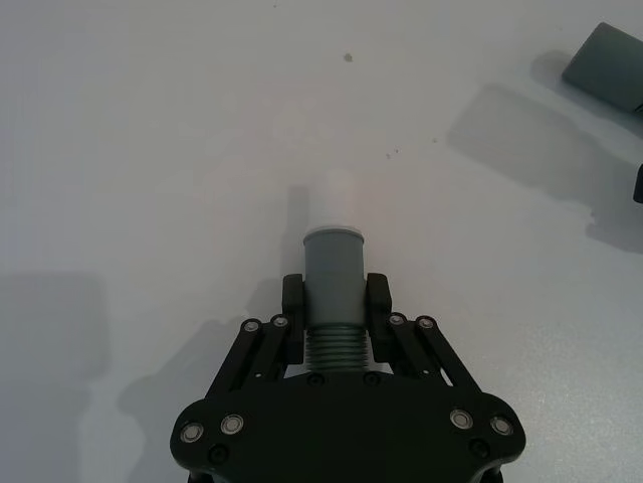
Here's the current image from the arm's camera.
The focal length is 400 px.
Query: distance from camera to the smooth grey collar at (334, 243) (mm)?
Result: 167 millimeters.
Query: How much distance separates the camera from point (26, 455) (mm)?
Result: Approximately 150 millimeters.
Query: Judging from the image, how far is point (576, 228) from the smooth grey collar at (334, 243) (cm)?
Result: Estimated: 14.5 centimeters.
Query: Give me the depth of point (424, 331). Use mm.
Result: The camera is 148 millimeters from point (424, 331).
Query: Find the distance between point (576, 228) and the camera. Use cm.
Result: It's 21.7 centimeters away.
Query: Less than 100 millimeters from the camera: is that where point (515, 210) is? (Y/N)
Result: N.
